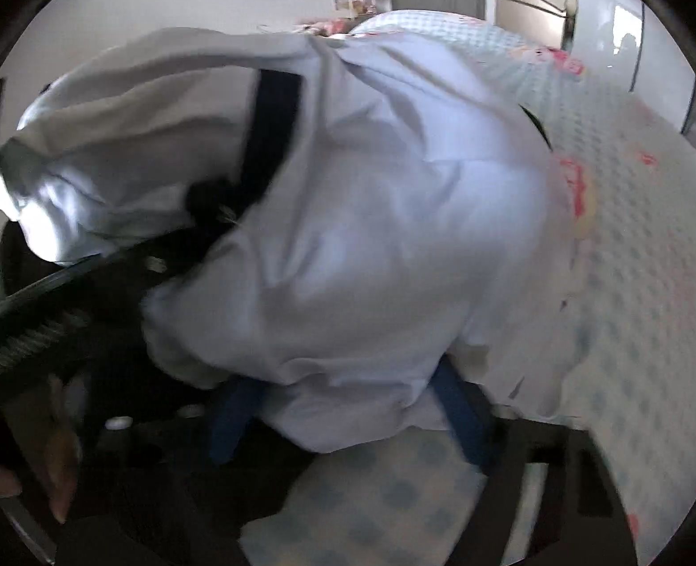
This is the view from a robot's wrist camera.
**Say the depth of the spot at (346,397). In cm, please.**
9.9 cm

**Tell me the distance between the camera and the spot at (560,393). In cm, please.**
11.2 cm

**From the camera, how far is the spot at (434,490) (cm)?**
9.8 cm

